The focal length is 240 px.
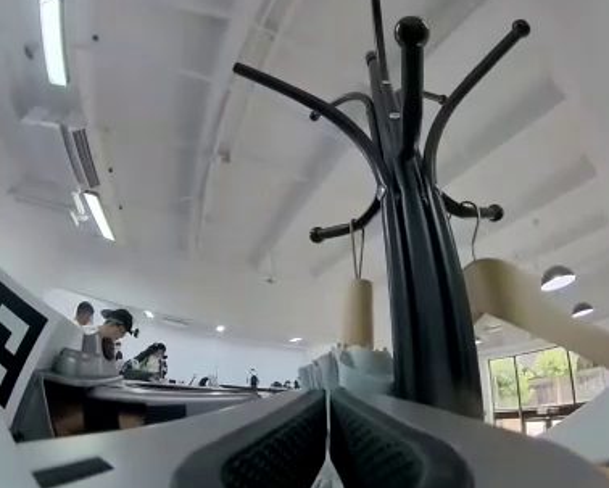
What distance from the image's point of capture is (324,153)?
110.63 inches

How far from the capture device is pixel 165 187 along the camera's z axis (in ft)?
10.57

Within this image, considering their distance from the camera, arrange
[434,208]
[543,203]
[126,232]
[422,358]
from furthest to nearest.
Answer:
[126,232]
[543,203]
[434,208]
[422,358]

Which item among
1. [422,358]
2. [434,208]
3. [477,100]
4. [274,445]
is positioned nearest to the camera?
[274,445]

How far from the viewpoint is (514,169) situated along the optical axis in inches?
98.68

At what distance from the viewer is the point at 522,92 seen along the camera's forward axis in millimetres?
1829

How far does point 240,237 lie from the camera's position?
13.883 ft

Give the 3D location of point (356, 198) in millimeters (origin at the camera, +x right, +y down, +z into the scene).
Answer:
(733, -648, 3395)

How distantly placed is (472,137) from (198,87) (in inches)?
117.98

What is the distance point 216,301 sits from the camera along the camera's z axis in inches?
180.16

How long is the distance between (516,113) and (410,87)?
3.28m

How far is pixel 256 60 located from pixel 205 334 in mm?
4442

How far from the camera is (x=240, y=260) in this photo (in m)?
4.79

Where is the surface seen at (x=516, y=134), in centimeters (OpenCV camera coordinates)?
(243.0, -136.7, 217.5)

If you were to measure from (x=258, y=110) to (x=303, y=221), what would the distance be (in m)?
1.84

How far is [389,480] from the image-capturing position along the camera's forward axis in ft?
0.17

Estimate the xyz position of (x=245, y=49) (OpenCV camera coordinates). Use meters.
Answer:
(-0.508, -1.622, 1.764)

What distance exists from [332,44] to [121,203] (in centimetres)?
367.4

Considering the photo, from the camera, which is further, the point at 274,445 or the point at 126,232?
the point at 126,232

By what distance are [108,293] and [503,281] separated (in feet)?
17.48

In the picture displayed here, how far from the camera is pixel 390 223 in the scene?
0.607 feet

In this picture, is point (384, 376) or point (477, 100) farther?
point (477, 100)

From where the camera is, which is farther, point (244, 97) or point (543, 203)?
point (543, 203)
